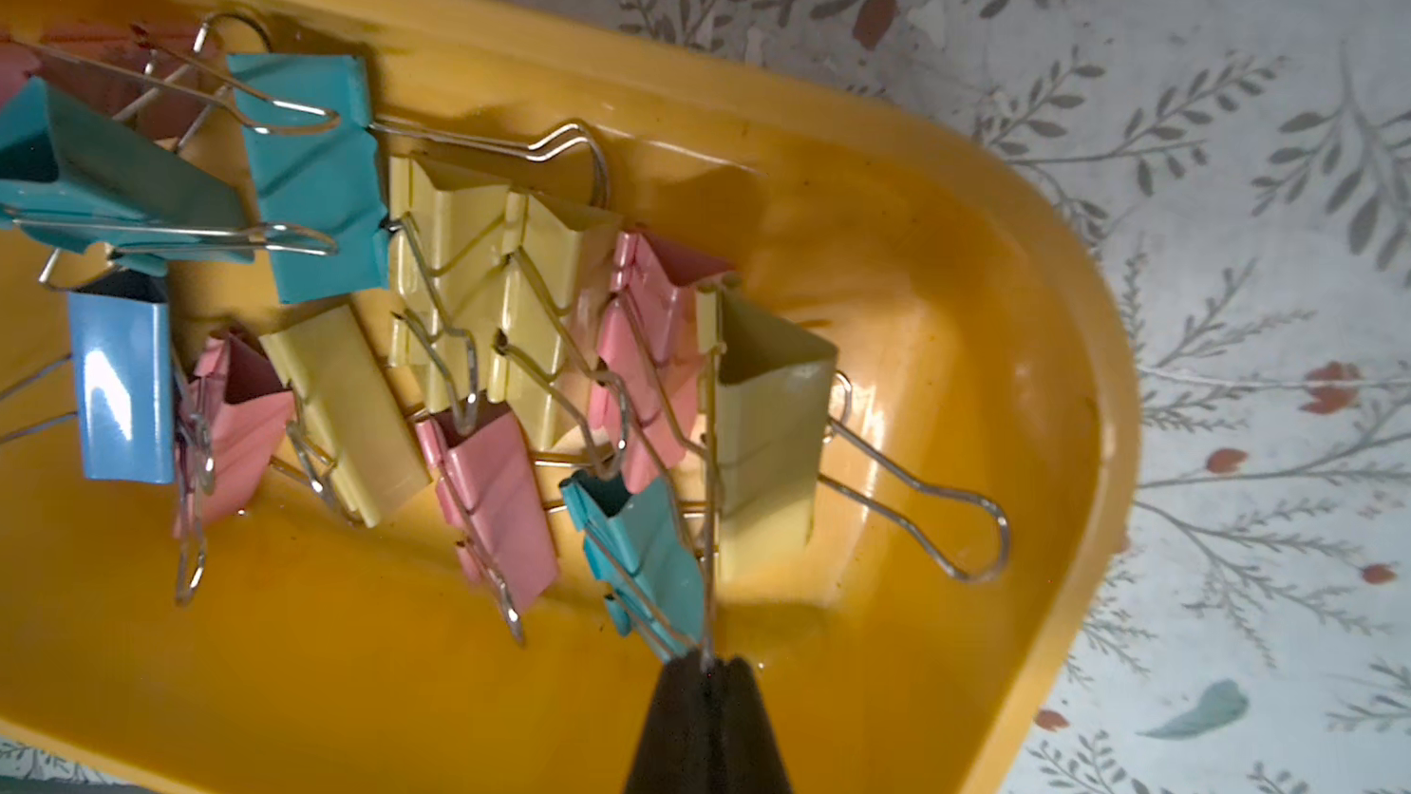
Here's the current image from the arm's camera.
### What's the camera depth reading for the teal binder clip at (637,556)?
Depth: 15 centimetres.

### At what distance from the camera does the yellow clip at (320,353) appear?
Looks like 16 centimetres.

### Please estimate the real-world length of the yellow clip at (320,353), taking its longest visible dimension.
Around 5 centimetres long.

